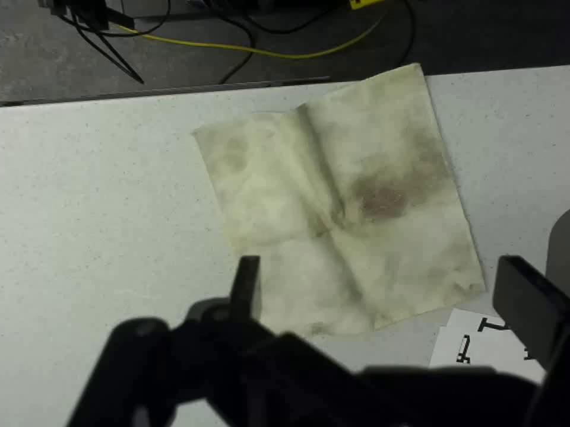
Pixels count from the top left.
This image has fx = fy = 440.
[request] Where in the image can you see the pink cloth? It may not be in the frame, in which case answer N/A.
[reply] N/A
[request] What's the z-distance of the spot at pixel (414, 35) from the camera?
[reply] 127.1 cm.
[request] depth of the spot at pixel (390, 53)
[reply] 128.7 cm.
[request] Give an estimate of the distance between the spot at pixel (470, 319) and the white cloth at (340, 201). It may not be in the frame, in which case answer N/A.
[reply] 23.2 cm.
